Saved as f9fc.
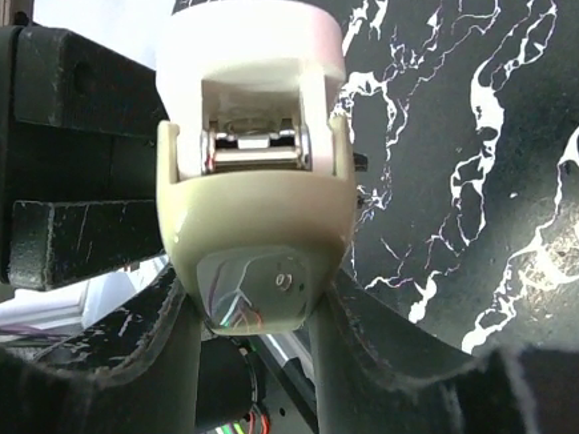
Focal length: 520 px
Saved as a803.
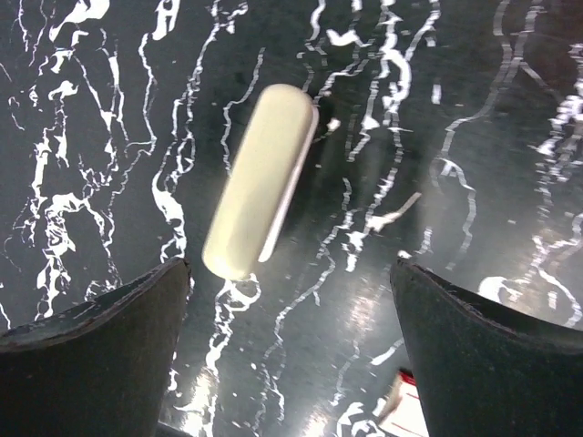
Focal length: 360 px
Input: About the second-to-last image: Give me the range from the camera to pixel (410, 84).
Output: About 283mm.
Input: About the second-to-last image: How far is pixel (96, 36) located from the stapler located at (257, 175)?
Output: Around 472mm, point to point.
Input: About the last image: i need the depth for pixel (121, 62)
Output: Looks like 227mm.
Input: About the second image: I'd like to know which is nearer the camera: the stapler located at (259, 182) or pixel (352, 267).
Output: Pretty sure it's the stapler located at (259, 182).
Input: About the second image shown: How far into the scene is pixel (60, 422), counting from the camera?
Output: About 68mm from the camera.
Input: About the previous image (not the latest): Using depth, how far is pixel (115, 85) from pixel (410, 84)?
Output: That's roughly 193mm.
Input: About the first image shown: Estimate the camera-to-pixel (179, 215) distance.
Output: Estimated at 93mm.
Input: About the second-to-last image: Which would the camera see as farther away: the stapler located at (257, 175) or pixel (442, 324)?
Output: It's pixel (442, 324).
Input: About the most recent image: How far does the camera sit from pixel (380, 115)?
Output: Roughly 207mm from the viewpoint.
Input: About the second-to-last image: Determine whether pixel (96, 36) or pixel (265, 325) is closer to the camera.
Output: Pixel (265, 325).
